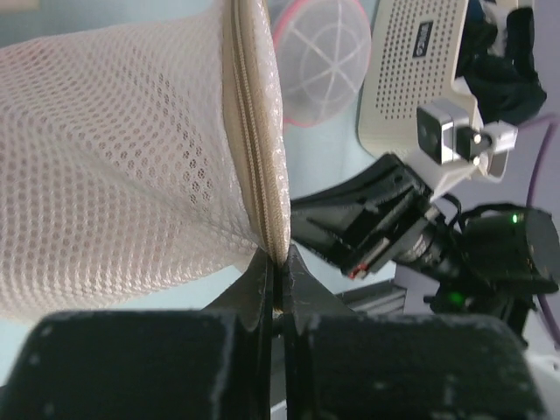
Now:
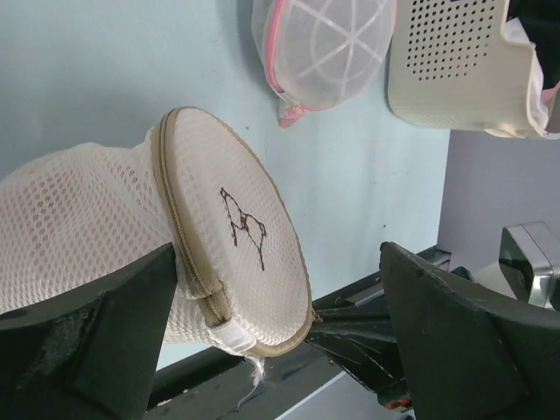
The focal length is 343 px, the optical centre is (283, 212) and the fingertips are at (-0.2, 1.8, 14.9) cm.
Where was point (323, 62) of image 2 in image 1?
[309, 83]
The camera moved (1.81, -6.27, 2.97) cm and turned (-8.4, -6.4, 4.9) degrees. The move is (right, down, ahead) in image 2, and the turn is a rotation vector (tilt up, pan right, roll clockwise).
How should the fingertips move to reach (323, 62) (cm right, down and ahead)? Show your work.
Match in image 1: (309, 83)
Lens distortion: small
Corrected for the turn = (309, 83) rotated by (8.4, 6.4, -4.9) degrees = (337, 16)
Parallax in y = 16 - 62 = -46 px
Pixels from centre = 16 - 212 = -196 px
Depth = (focal length * move down - pixels from centre * move ahead) / parallax = (343 * (-6.27) - (-196) * 2.97) / (-46) = (-2150.61 - (-582.12)) / (-46) = -1568.49 / (-46) = 34.1 cm
Right of the camera = (x - centre x) * depth / focal length = (323 - 283) * 34.1 / 343 = 4.0 cm
Down from the camera = (y - centre y) * depth / focal length = (62 - 212) * 34.1 / 343 = -14.9 cm
Offset = (right, down, depth) - fingertips = (4.0, -14.9, 34.1) - (-0.2, 1.8, 14.9) = (4.2, -16.7, 19.2) cm
Between the fingers? no
